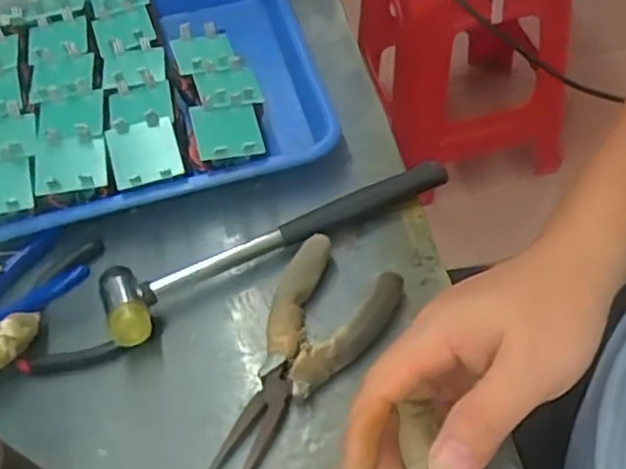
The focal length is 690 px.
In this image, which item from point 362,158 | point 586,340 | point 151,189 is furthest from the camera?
point 362,158

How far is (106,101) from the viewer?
0.537 metres

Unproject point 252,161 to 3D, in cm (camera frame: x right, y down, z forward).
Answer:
(-4.1, -5.3, 49.8)

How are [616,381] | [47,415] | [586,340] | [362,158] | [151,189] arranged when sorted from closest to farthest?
[586,340] → [616,381] → [47,415] → [151,189] → [362,158]

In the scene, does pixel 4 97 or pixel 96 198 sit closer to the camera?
pixel 96 198

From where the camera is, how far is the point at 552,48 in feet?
4.070

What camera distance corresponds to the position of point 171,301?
479 millimetres

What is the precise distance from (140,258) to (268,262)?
0.100 m

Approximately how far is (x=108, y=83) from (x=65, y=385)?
0.219 m

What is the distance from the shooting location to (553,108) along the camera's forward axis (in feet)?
4.350

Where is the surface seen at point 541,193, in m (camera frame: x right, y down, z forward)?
(0.488, -0.089, 1.424)

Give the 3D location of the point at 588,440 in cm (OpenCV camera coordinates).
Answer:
(14.9, 11.1, 36.3)

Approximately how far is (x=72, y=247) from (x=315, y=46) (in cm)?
26.6

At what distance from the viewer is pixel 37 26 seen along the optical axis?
1.928 feet

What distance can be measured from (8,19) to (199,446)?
0.384 meters

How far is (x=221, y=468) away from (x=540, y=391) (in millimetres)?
199

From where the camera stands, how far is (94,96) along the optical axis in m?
0.531

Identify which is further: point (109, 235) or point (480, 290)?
point (109, 235)

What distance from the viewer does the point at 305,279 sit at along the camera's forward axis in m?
0.457

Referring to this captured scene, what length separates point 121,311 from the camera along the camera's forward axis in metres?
0.433

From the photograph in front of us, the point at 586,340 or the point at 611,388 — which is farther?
the point at 611,388

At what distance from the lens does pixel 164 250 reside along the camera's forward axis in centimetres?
52.4

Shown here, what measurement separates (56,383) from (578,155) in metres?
1.224
